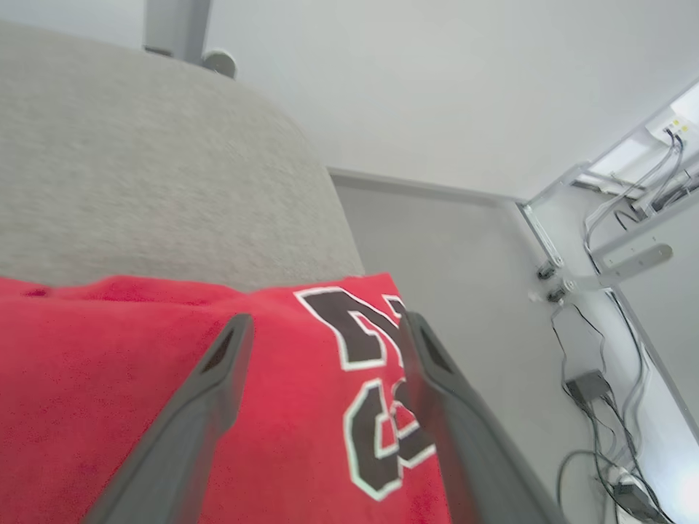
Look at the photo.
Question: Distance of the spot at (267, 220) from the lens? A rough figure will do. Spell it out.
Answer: Twenty-four centimetres.

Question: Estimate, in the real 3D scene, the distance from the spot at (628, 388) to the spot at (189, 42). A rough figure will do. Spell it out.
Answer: One hundred fifty-six centimetres.

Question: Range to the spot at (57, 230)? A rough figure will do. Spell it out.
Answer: Sixteen centimetres.

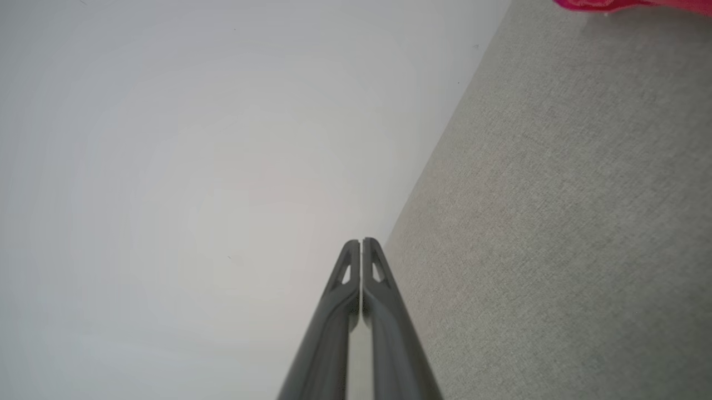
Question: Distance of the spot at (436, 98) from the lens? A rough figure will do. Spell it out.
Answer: Fifty-four centimetres.

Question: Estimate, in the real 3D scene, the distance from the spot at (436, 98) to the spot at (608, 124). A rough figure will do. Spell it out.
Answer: Forty-one centimetres.

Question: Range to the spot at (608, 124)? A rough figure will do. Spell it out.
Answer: Sixteen centimetres.

